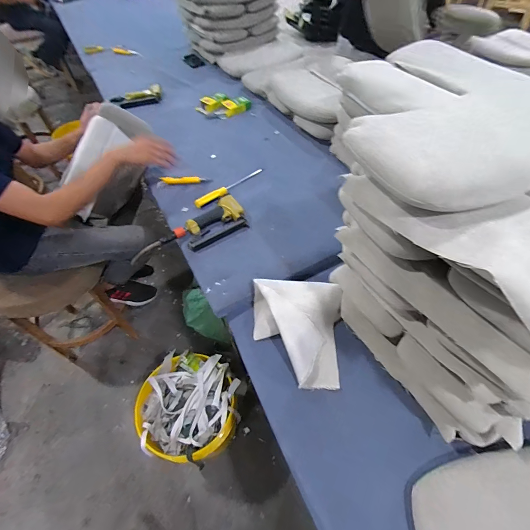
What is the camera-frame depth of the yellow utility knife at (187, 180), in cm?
103.0
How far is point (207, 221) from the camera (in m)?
0.87
